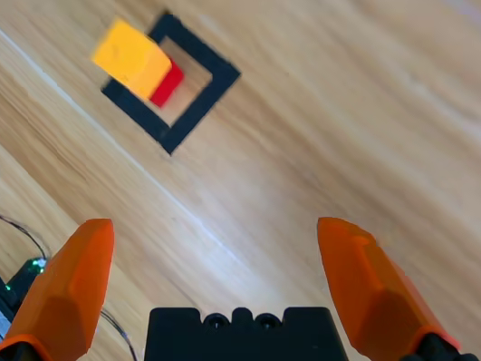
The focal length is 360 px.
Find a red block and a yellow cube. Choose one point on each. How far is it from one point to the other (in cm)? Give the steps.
Red block: at (175, 76), depth ≈ 32.4 cm
Yellow cube: at (134, 60), depth ≈ 27.0 cm
Gap in the image plane ≈ 2.8 cm
Depth gap = 32.4 − 27.0 = 5.4 cm
Distance = √(gap in the image plane² + depth gap²) = √(2.8² + 5.4²) = 6.1 cm
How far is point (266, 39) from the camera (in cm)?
32.6
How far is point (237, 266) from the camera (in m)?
0.336
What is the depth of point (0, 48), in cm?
38.6
